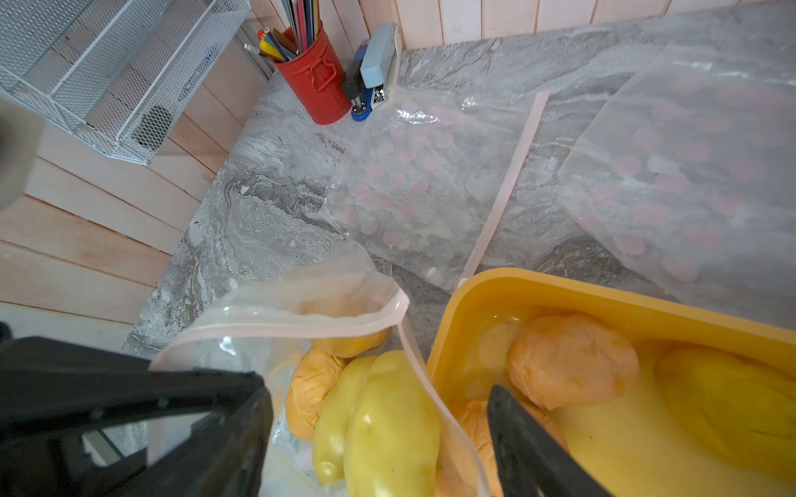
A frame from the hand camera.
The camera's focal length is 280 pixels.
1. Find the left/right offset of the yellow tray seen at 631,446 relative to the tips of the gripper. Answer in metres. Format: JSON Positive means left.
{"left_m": -0.192}
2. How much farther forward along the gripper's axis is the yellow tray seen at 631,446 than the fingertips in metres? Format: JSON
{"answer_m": 0.066}
